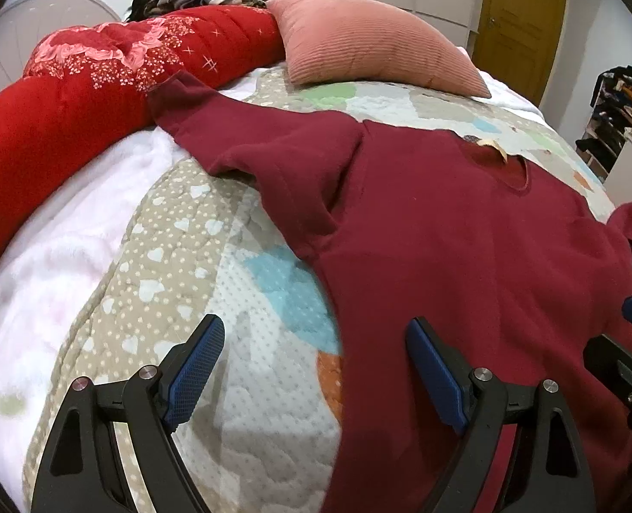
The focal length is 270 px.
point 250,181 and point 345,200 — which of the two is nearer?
point 345,200

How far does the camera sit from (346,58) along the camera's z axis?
31.2 cm

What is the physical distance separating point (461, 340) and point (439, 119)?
1.056 ft

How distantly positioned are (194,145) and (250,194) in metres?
0.111

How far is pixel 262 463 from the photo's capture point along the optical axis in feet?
0.298

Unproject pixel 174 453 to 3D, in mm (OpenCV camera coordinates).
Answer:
(-34, 48, 44)

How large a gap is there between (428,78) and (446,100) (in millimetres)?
56

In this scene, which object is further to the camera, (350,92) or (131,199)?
(350,92)

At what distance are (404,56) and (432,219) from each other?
35.2 centimetres

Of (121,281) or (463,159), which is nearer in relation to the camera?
(121,281)

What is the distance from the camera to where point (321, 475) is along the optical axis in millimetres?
88

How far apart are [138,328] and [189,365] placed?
0.078 metres

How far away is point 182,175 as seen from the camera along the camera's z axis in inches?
8.28

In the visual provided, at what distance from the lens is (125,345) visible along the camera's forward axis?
119 mm

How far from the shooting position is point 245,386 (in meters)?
0.115

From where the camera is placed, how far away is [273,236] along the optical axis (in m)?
0.176

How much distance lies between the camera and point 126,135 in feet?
0.840

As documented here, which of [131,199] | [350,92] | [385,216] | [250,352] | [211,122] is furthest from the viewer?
[350,92]

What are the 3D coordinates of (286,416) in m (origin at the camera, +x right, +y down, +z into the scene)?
(-0.013, 0.074, 0.106)

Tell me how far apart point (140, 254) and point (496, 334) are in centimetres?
22.8

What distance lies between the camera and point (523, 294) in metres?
0.129

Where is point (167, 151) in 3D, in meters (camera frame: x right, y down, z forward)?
(-0.157, -0.111, 0.233)

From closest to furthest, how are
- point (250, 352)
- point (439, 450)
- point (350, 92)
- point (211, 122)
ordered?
1. point (439, 450)
2. point (250, 352)
3. point (211, 122)
4. point (350, 92)
